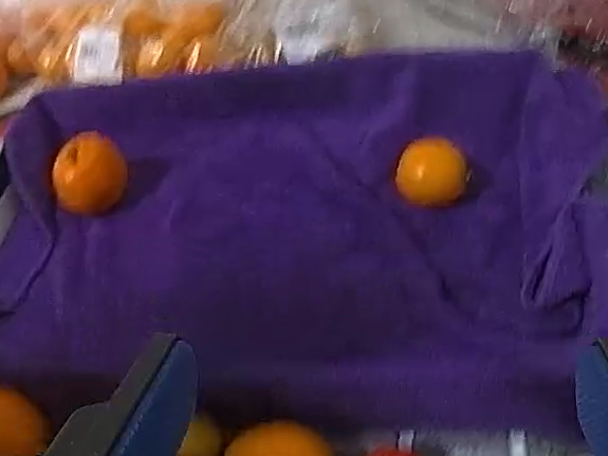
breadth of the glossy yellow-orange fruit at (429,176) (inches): 1.4
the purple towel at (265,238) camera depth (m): 0.317
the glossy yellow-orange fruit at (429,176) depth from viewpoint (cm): 30.7
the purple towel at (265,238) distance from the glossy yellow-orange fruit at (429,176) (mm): 86
